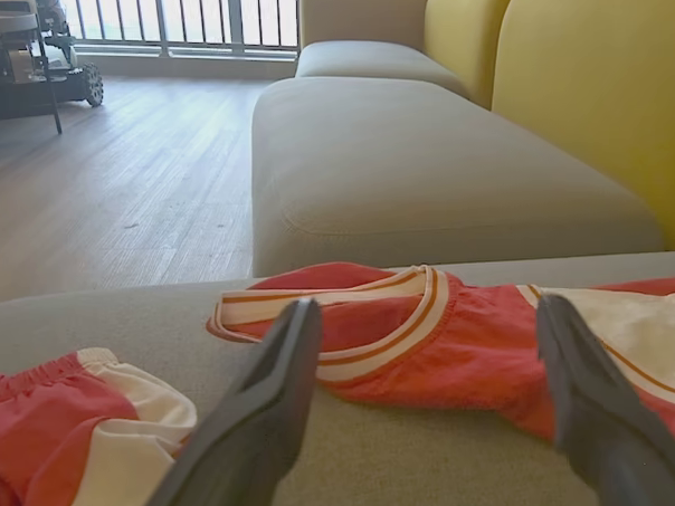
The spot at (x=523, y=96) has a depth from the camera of 140.1 centimeters.
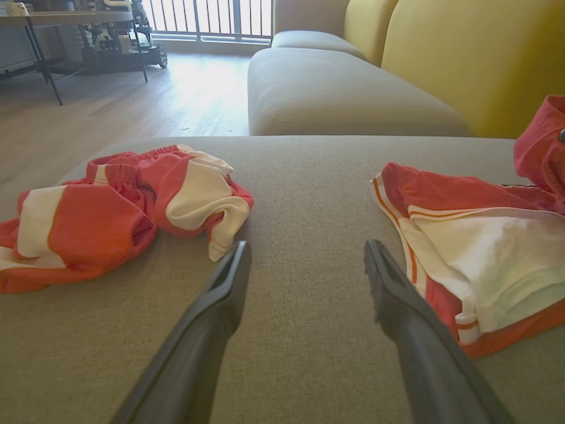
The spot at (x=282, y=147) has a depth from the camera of 43.0 centimeters.
